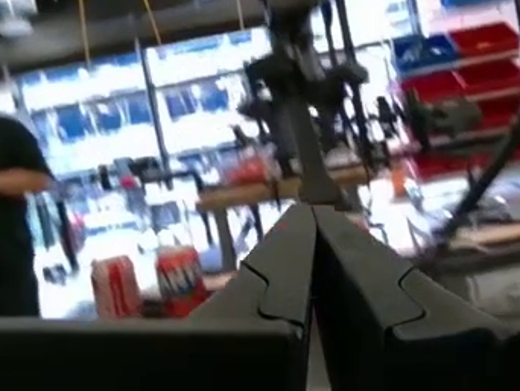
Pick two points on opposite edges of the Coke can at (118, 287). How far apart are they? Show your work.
True span ≈ 6.4 cm
Edges: (94, 292), (137, 284)
Span in pixels = √((137 − 94)² + (292 − 284)²) = 44 px
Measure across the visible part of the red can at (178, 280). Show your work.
True span ≈ 6.4 cm
Edges: (158, 286), (203, 275)
Span in pixels = √((203 − 158)² + (286 − 275)²) = 46 px
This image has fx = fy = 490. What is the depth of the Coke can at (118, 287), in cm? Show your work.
Distance = focal length × true span / span in pixels = 490 × 6.4 / 44 = 71.3 cm
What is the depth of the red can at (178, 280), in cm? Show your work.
Distance = focal length × true span / span in pixels = 490 × 6.4 / 46 = 68.2 cm
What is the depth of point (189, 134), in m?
4.541
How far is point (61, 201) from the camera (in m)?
4.596
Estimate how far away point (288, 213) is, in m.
0.098
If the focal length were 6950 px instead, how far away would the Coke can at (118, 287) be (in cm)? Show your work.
Distance = focal length × true span / span in pixels = 6950 × 6.4 / 44 = 1010.9 cm
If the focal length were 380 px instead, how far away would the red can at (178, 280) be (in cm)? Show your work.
Distance = focal length × true span / span in pixels = 380 × 6.4 / 46 = 52.9 cm
